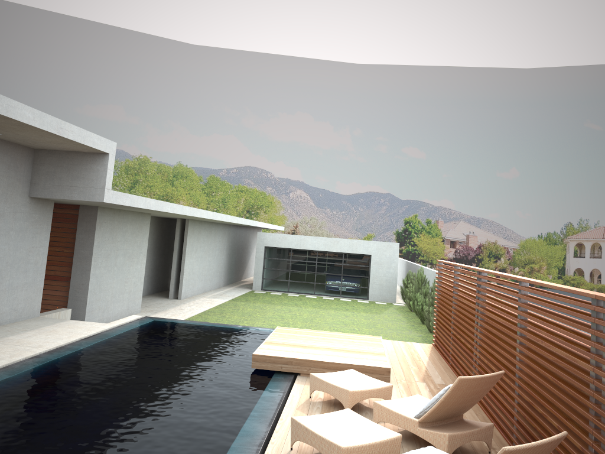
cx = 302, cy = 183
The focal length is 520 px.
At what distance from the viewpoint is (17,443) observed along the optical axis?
4597mm

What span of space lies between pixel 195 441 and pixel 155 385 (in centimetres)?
185

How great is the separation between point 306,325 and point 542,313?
1158 centimetres

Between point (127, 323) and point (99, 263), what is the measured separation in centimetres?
284

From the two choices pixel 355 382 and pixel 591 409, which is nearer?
pixel 591 409

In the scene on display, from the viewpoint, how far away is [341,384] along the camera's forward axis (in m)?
6.24

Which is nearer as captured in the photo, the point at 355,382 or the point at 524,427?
the point at 524,427

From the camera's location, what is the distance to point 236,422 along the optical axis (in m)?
5.49

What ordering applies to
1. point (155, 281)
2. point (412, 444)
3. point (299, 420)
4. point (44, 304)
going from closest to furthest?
point (299, 420) → point (412, 444) → point (44, 304) → point (155, 281)

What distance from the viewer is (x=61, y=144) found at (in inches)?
360

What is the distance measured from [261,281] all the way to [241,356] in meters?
16.7

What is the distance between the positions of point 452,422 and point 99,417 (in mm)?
3629

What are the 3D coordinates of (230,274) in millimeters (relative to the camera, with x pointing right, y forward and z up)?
(-3704, 26717, -4676)

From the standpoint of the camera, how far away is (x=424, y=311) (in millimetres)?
17784

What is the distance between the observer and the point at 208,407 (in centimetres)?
593

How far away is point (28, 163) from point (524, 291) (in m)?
8.79

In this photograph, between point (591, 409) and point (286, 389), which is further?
point (286, 389)

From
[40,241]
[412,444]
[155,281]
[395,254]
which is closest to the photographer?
[412,444]

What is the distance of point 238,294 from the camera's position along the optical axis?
22.5 m

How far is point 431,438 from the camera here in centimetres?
496

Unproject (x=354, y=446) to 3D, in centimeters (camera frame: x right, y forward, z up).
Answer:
(43, 438, -221)

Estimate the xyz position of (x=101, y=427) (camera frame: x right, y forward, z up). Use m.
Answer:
(-1.96, 5.10, -2.38)

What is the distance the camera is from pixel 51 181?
9.88 meters
